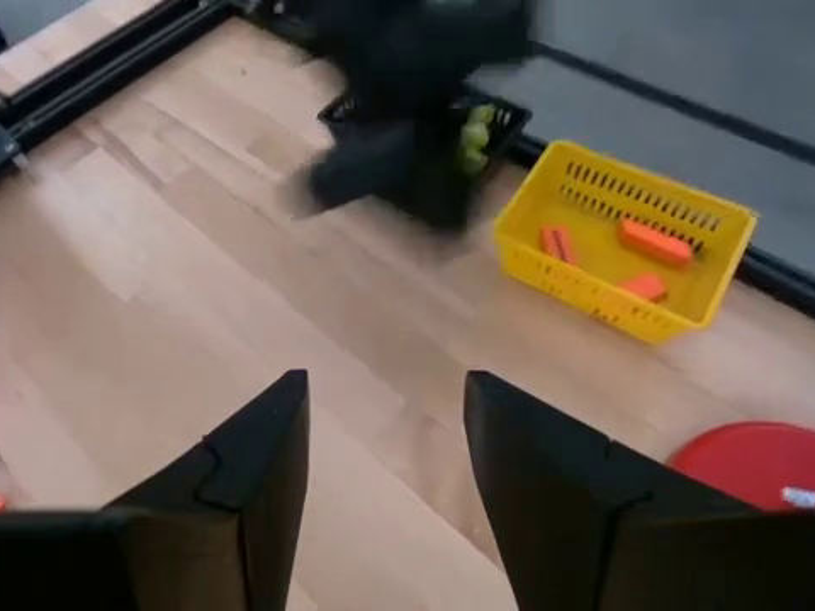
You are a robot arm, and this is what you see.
- How far is the black bin near x=481, y=126 from where the fingertips are (cm)? No need to be exact. Write numbers in words.
- thirty-eight centimetres
